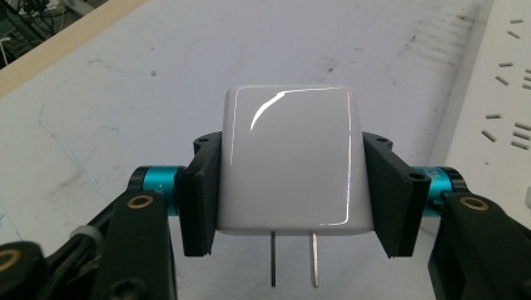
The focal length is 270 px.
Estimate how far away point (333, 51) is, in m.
0.224
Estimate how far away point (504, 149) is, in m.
0.140
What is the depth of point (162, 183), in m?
0.083
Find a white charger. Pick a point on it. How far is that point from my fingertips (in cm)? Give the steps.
Where the fingertips would meet: at (288, 167), depth ~ 11.4 cm
White charger: at (293, 186), depth ~ 9.0 cm
Ahead = object depth - fingertip depth = 9.0 - 11.4 = -2.4 cm
Right of the fingertips ~ 0.0 cm
Down from the fingertips ~ 0.5 cm
Distance = sqrt(ahead**2 + right**2 + down**2) = sqrt((-2.4)**2 + 0.0**2 + 0.5**2) = 2.5 cm
